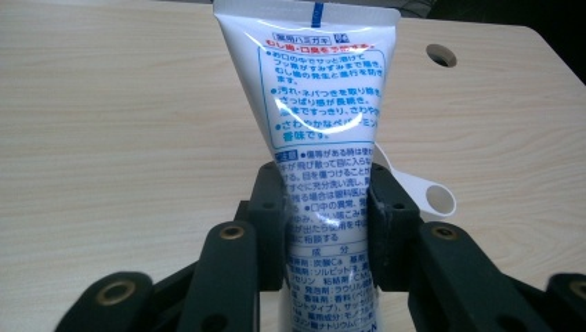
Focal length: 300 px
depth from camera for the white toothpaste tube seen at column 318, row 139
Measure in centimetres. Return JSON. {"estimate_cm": 8.7}
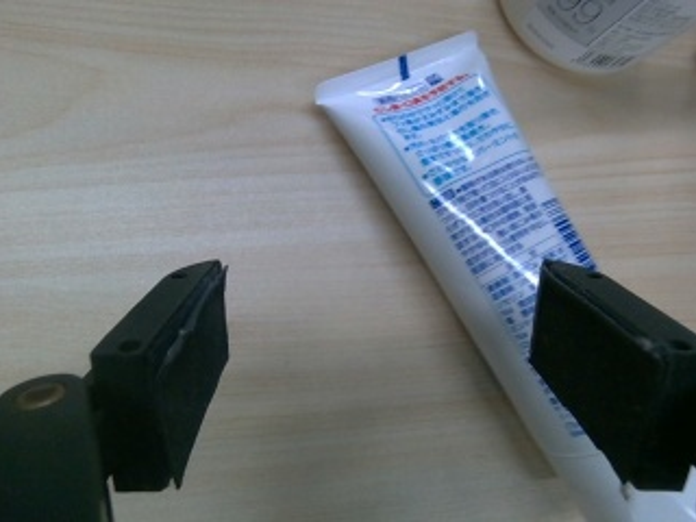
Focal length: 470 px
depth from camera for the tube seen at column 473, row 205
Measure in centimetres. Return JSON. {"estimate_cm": 13.5}
